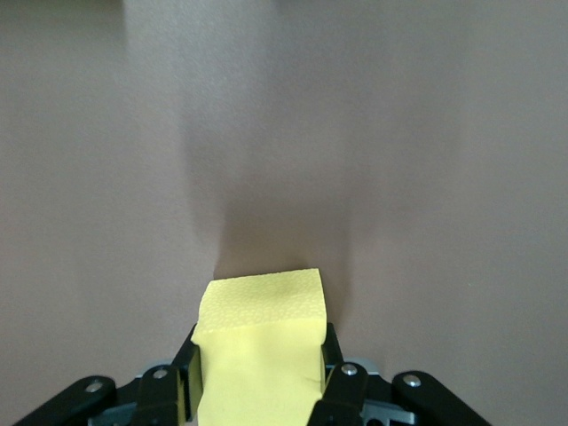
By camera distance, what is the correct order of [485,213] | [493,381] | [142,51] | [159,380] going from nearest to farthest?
[159,380] → [142,51] → [485,213] → [493,381]

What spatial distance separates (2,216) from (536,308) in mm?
310

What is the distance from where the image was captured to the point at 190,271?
0.194m

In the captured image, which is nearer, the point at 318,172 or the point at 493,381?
the point at 318,172

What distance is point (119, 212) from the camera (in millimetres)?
186

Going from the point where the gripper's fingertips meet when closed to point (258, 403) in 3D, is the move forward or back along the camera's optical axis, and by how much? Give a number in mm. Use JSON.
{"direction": "back", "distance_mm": 26}

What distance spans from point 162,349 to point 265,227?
9.6cm

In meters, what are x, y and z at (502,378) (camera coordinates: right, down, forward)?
(0.136, 0.103, 0.213)

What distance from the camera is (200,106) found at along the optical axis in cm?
17.6

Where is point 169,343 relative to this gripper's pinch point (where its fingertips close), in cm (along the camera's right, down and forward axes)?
(-5.8, 1.7, 3.8)

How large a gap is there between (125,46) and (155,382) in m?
0.154

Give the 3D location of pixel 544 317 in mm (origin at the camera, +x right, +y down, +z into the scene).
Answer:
(156, 62, 205)

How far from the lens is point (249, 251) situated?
192mm

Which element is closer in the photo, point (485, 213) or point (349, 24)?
point (349, 24)

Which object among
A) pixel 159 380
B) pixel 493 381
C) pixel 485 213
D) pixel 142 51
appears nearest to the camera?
pixel 159 380

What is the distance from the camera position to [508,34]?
0.564 feet

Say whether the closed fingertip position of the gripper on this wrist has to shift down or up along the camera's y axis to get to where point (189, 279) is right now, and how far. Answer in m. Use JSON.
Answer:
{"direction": "up", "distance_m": 0.023}

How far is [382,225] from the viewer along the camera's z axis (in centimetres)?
19.1

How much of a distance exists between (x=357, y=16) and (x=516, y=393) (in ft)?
0.799

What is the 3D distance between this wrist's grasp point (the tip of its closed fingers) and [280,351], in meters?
0.031

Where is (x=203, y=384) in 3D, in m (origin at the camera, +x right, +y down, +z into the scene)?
(-0.033, 0.068, 0.137)

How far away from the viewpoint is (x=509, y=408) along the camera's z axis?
0.715 feet

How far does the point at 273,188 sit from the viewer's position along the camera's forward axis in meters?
0.185

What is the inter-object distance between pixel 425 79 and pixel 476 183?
63 mm

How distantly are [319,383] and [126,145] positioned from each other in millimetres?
148

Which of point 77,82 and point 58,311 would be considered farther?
point 58,311

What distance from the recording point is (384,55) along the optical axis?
17.3 cm
